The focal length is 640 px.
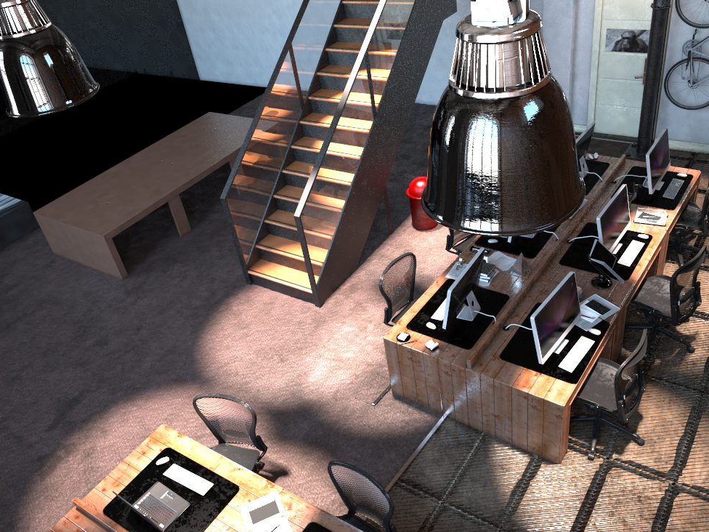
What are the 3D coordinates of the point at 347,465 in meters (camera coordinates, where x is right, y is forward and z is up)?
(-0.05, 4.51, -1.40)

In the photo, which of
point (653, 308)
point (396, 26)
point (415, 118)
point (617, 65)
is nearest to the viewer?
point (653, 308)

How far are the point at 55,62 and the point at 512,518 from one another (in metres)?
4.52

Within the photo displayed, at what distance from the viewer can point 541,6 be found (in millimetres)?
9652

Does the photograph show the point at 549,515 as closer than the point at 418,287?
Yes

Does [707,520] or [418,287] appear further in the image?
[418,287]

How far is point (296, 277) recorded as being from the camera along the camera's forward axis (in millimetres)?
7904

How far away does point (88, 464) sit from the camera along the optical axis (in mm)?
6261

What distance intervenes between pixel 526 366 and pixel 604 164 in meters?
3.67

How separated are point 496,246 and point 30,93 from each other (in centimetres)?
500

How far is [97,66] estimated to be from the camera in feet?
43.6

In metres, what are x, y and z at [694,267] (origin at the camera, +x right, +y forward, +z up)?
(3.04, 5.75, -0.02)

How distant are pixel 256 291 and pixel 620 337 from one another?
4.30 m

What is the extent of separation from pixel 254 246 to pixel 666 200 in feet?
16.0

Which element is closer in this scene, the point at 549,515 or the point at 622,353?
the point at 549,515

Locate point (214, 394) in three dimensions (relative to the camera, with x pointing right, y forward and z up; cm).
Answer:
(-114, 526, -105)

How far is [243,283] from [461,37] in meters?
7.05

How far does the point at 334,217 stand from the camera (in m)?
7.57

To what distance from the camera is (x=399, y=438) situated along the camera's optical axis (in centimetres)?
595

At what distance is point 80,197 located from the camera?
9.45 meters

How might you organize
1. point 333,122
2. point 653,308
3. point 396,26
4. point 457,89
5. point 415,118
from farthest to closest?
point 415,118 > point 396,26 > point 333,122 > point 653,308 > point 457,89

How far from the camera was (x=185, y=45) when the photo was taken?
15.0 metres

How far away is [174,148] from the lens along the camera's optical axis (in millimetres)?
10416
